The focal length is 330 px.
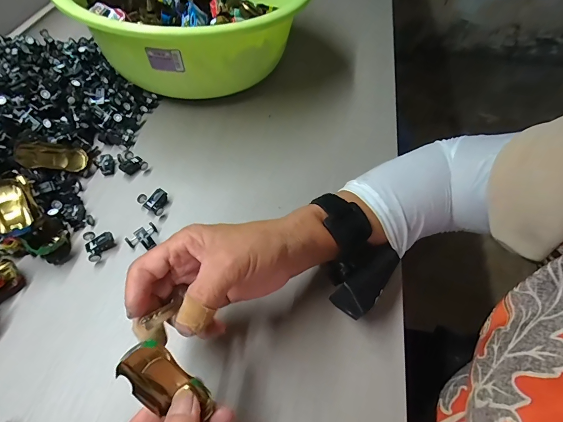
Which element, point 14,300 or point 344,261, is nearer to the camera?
point 344,261

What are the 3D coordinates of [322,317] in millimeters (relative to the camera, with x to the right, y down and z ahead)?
(37, 95, 296)

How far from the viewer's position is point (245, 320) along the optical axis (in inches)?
11.81

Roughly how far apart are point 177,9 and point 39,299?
34.6cm

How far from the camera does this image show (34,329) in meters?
0.293

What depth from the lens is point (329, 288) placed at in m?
0.302

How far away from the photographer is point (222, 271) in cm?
21.3

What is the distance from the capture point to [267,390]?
0.865 ft

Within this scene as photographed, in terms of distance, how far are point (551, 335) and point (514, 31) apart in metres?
2.733

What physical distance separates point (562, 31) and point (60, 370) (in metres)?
2.962

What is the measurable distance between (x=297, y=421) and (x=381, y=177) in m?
0.214

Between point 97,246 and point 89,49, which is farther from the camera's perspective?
point 89,49

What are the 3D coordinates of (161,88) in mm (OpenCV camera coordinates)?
(-157, -160, 433)

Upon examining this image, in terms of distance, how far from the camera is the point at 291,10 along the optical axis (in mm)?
375

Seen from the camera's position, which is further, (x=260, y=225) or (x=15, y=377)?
(x=15, y=377)

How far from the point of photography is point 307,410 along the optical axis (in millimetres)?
260

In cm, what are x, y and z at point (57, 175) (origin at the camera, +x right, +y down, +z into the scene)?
(-25.0, -3.9, 37.1)

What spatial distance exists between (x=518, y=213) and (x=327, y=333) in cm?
17.8

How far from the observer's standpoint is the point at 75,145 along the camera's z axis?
38.6 centimetres

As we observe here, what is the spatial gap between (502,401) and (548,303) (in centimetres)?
7.5

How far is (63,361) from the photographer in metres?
0.282

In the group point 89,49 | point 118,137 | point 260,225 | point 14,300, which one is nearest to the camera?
point 260,225

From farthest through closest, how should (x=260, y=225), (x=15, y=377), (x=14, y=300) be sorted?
(x=14, y=300)
(x=15, y=377)
(x=260, y=225)
